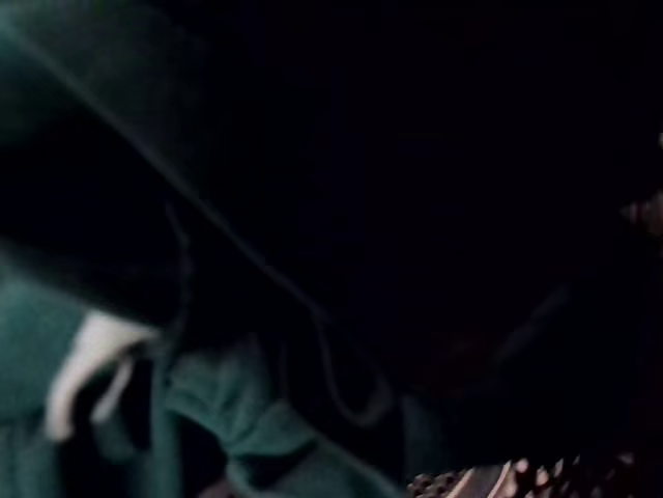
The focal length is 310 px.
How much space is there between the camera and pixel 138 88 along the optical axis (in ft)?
0.203

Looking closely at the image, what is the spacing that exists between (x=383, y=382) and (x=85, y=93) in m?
0.087

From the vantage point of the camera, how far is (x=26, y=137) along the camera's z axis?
60 millimetres

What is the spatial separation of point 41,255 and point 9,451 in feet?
0.137

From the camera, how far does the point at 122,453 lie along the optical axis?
0.225ft

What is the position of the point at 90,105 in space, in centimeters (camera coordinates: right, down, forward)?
(-4.9, -3.0, 6.2)

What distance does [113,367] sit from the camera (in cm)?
6.8

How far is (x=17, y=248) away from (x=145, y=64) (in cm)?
4.3

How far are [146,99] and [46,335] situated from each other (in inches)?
2.09

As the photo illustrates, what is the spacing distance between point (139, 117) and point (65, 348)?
0.050 metres

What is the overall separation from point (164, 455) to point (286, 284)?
0.045 meters

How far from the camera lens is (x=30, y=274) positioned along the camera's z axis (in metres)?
0.061

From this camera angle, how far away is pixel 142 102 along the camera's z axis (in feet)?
0.206

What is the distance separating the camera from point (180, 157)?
0.068 meters

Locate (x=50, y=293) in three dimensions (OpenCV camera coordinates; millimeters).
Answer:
(-60, 7, 65)

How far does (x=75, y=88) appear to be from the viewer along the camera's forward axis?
0.060 metres

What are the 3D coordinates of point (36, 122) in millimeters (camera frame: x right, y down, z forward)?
(-58, -26, 60)

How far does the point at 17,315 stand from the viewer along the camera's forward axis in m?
0.064
